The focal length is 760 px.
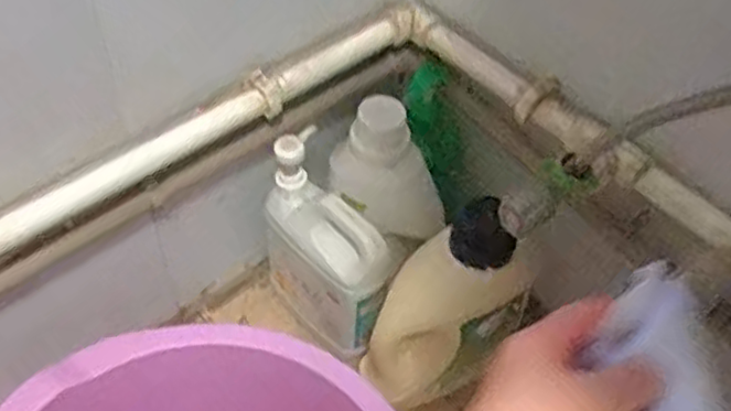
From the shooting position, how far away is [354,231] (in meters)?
0.687

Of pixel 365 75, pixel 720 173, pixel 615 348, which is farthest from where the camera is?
pixel 365 75

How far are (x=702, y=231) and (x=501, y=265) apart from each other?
0.521 feet

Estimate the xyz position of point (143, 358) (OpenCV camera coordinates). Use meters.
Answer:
(-0.188, 0.130, 0.633)

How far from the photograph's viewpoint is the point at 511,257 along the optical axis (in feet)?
2.146

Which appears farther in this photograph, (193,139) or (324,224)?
(324,224)

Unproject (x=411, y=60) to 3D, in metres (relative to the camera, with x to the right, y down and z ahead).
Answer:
(0.045, -0.144, 0.755)

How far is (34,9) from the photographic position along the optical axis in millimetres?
513

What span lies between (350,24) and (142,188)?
0.243 meters

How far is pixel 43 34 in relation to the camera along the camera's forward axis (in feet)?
1.736

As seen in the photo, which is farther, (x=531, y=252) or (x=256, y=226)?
(x=256, y=226)

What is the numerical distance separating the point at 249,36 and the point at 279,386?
31.0cm

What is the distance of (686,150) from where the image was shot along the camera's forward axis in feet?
1.949

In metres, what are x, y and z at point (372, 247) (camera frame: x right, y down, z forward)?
(0.006, 0.038, 0.684)

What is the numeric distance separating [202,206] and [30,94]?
0.215 meters

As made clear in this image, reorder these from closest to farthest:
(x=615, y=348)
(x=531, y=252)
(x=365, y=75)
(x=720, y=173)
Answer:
(x=615, y=348)
(x=720, y=173)
(x=531, y=252)
(x=365, y=75)

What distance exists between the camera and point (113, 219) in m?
0.639

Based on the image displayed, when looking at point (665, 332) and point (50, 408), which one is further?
point (50, 408)

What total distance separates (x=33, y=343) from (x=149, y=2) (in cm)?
34.0

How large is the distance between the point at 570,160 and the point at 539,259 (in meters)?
0.112

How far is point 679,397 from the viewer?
0.357 m

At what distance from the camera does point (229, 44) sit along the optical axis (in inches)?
24.43

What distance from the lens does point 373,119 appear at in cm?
68.4
